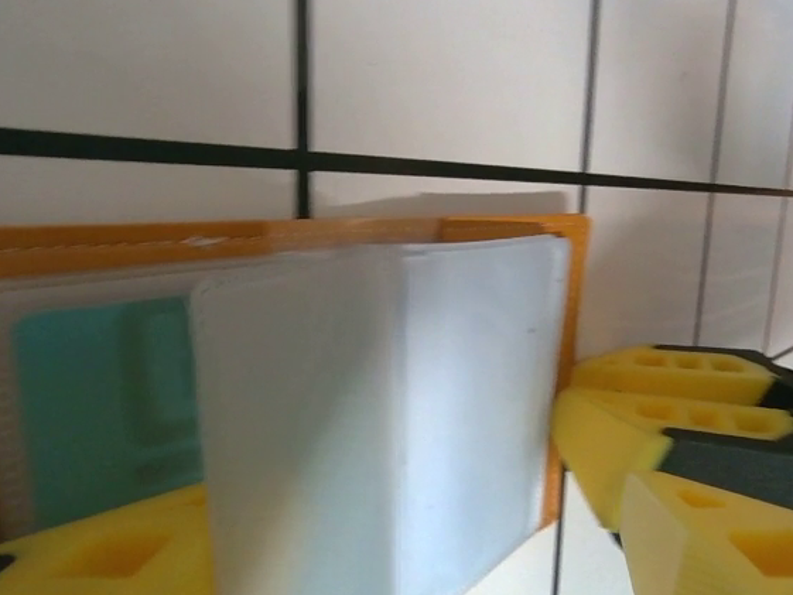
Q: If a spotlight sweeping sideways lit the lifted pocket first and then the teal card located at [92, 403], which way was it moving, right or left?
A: left
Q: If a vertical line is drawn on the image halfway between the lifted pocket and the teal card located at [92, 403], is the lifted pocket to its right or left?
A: right
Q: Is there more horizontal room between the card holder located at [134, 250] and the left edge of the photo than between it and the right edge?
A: no
